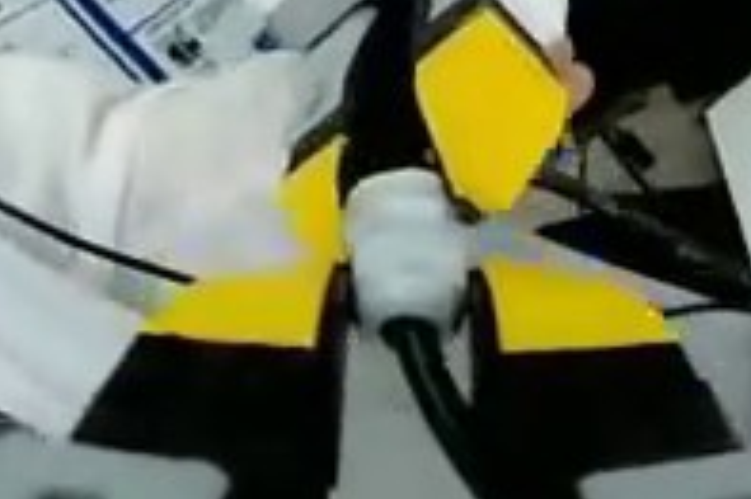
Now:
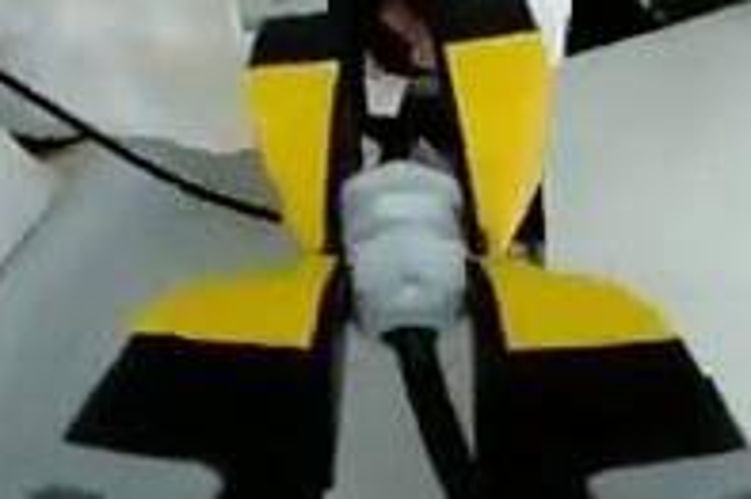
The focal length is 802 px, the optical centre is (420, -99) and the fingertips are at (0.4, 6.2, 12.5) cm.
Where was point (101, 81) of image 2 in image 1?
[224, 254]
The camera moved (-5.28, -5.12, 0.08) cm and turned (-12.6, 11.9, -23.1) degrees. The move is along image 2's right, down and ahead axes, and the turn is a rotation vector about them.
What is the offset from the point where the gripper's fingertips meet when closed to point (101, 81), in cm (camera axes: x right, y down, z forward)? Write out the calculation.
In image 1: (224, 254)
Lens distortion: large, but it mostly cancels out here
Without the rotation = (224, 254) rotated by (12.6, -11.9, 23.1) degrees = (-39, -54)
Disparity in x = -39 - 101 = -140 px
Pixels from centre = -39 - 420 = -459 px
Depth = (focal length * move right - pixels from centre * move ahead) / disparity = (802 * (-5.28) - (-459) * 0.08) / (-140) = (-4234.56 - (-36.72)) / (-140) = -4197.84 / (-140) = 30.0 cm
Right of the camera: about -12.9 cm
Down from the camera: about 7.3 cm
From the fingertips = (right, down, depth) - fingertips = (-12.9, 7.3, 30.0) - (0.4, 6.2, 12.5) = (-13.3, 1.1, 17.5) cm
Between the fingers? no
